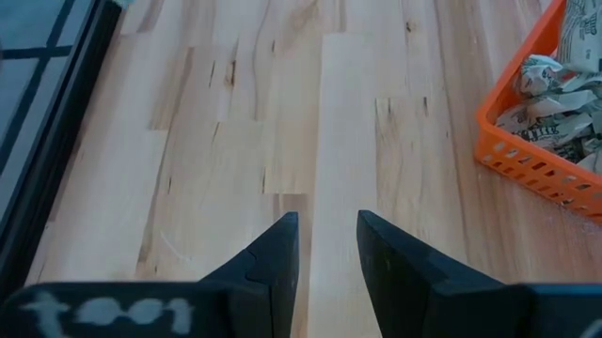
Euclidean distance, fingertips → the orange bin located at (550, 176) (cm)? 13.2 cm
